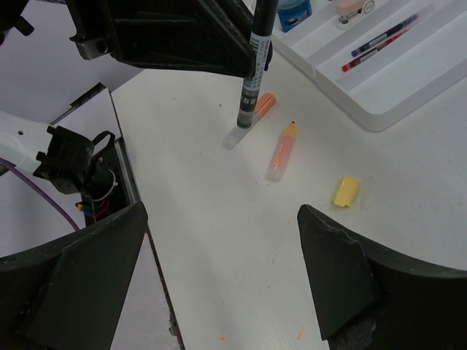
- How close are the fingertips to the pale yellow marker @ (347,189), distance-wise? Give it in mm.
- 266 mm.
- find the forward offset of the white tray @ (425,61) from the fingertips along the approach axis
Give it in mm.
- 321 mm.
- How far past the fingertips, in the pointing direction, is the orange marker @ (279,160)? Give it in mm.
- 209 mm.
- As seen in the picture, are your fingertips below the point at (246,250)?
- No.
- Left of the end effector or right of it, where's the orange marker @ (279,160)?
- Right.
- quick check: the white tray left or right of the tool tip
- Right.
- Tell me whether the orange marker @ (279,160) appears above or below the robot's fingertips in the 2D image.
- Above.
